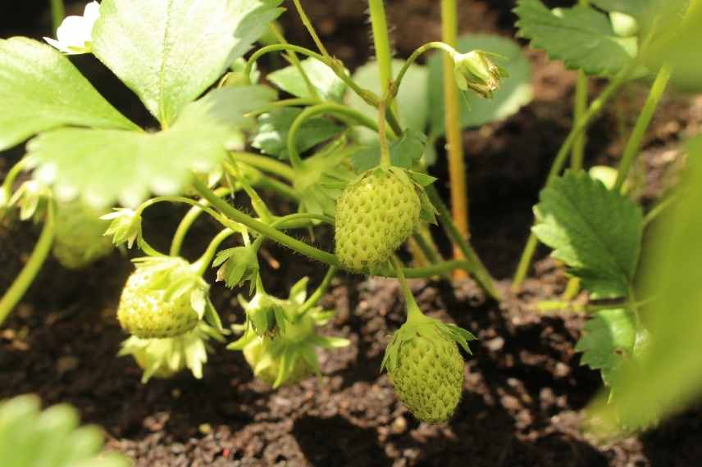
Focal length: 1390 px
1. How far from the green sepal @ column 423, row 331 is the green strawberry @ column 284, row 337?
4.9 centimetres
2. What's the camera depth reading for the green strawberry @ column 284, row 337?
33.4 centimetres
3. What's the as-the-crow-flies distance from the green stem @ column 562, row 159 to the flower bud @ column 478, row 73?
10.0 centimetres
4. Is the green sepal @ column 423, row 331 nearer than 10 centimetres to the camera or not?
no
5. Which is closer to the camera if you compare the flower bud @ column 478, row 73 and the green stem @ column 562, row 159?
the flower bud
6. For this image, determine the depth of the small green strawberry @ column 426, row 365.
29.2 centimetres
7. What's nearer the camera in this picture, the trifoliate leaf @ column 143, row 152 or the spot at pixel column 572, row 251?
the trifoliate leaf @ column 143, row 152
